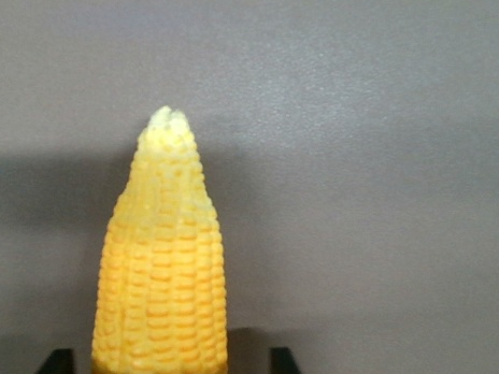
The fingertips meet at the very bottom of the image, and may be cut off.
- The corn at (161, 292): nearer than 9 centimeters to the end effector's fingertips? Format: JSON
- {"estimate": true}
